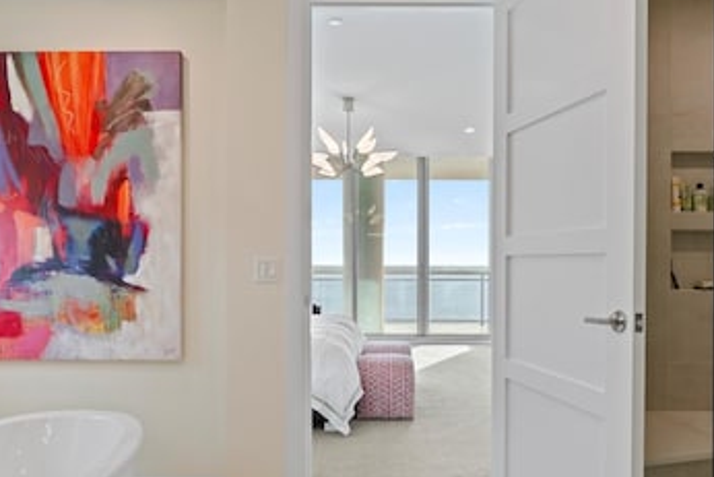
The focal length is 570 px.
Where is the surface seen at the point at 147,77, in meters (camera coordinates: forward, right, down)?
(2.78, -0.99, -0.75)

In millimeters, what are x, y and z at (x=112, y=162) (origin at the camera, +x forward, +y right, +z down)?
(2763, -1152, -353)

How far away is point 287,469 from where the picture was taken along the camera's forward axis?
2509 millimetres

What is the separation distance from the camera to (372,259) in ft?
26.1

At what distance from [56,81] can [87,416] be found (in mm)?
1557

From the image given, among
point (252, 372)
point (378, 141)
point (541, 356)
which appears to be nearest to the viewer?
point (541, 356)

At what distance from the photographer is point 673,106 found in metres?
2.28

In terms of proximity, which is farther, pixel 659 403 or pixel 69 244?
pixel 69 244

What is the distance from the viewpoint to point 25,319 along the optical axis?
2.76 meters

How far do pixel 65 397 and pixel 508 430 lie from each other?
2.11 meters

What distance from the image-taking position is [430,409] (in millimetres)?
4476

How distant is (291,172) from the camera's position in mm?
2583

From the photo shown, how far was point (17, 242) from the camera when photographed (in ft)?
9.07

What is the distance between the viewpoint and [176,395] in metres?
2.77

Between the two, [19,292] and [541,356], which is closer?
[541,356]

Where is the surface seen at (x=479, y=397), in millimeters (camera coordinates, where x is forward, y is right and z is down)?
(4850, 1075, 1392)

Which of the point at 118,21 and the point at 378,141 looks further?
the point at 378,141

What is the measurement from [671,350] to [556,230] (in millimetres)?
719

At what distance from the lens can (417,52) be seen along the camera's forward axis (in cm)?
418

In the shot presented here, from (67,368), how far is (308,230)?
1380 mm

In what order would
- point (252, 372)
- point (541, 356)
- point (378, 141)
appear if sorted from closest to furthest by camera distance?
1. point (541, 356)
2. point (252, 372)
3. point (378, 141)

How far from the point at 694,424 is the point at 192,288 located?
2.22 metres

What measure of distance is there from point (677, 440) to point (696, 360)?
1.02ft
